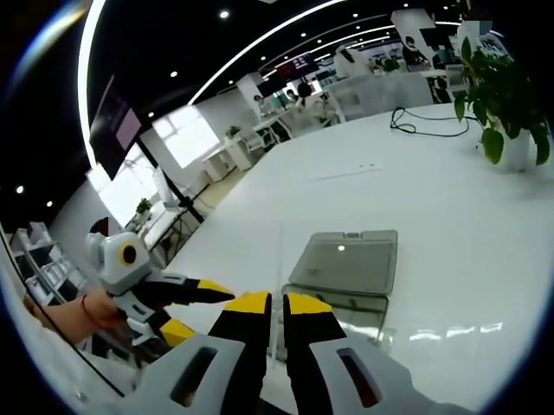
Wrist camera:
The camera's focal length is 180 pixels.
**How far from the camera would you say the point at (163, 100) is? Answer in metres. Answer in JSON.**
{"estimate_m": 3.561}

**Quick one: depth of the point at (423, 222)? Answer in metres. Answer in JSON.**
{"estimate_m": 0.256}

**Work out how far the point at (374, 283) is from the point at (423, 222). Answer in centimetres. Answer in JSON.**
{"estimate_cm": 15.9}

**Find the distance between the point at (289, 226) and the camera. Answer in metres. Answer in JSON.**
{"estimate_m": 0.464}

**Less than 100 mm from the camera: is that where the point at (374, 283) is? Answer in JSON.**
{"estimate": false}

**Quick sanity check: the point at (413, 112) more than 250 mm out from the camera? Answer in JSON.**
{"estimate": true}

